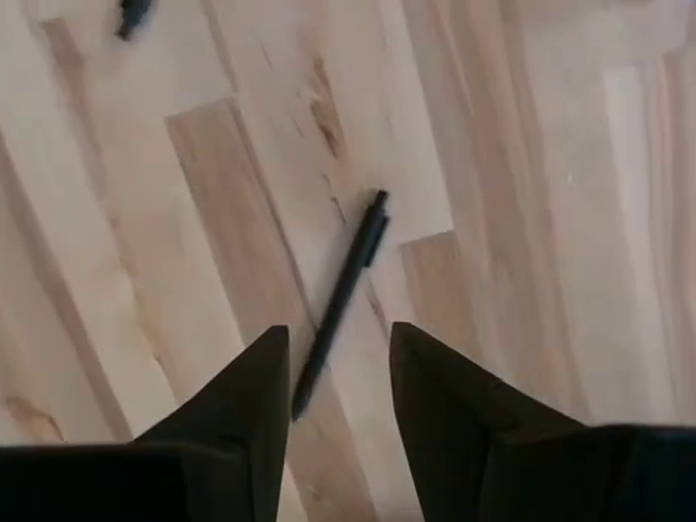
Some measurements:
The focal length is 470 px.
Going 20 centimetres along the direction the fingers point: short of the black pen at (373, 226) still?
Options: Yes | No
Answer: No
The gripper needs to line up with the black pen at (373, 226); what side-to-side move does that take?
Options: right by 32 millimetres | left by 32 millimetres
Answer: right by 32 millimetres
